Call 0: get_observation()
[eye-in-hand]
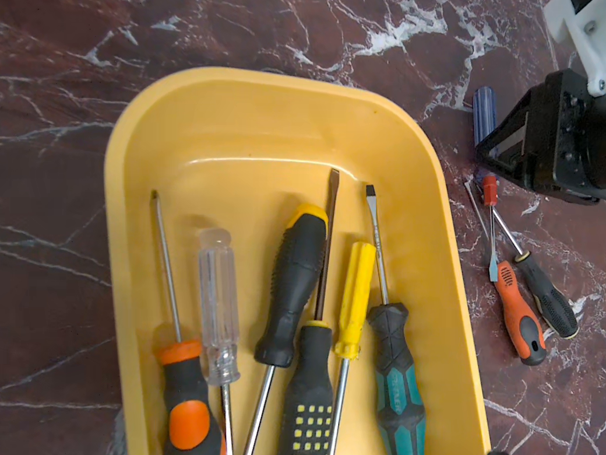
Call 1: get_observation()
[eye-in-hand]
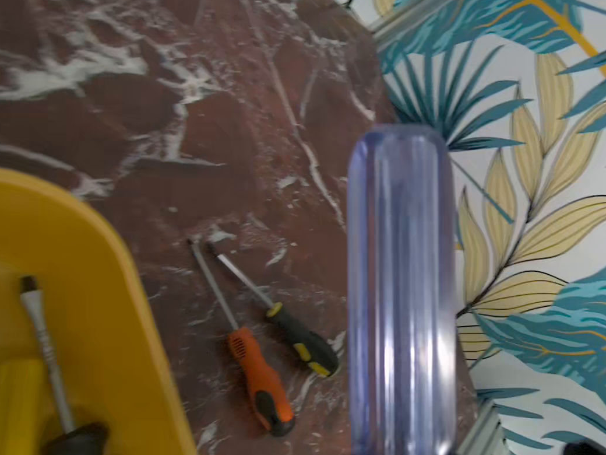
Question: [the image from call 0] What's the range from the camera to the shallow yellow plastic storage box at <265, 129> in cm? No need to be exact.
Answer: 23 cm

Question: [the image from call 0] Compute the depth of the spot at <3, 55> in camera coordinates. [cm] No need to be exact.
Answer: 23 cm

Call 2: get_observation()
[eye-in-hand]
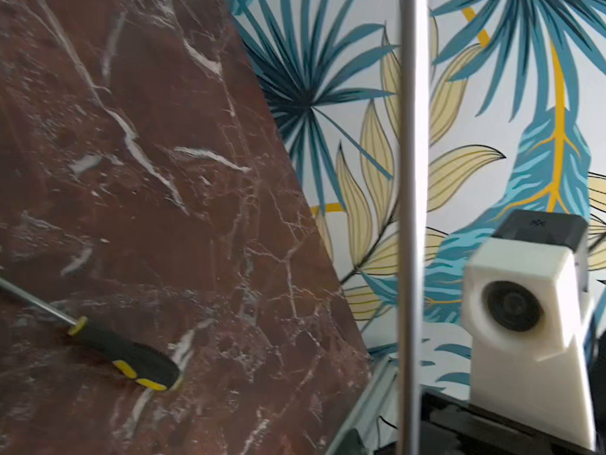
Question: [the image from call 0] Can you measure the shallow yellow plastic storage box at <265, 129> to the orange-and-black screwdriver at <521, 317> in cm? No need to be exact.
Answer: 23 cm

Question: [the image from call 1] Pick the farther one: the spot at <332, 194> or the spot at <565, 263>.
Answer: the spot at <565, 263>

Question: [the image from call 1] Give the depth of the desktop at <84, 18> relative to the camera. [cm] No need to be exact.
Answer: 33 cm

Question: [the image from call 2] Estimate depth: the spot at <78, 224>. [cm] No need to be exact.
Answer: 37 cm

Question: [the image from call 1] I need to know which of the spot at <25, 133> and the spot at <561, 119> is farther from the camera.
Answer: the spot at <561, 119>

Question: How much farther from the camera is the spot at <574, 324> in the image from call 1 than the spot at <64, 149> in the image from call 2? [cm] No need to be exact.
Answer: 19 cm

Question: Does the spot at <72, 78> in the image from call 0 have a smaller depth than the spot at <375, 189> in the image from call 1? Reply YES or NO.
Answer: NO

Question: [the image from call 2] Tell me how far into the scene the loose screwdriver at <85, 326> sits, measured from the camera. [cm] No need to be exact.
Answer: 32 cm

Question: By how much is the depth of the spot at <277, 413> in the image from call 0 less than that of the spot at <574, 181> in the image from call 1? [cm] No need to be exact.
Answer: 36 cm

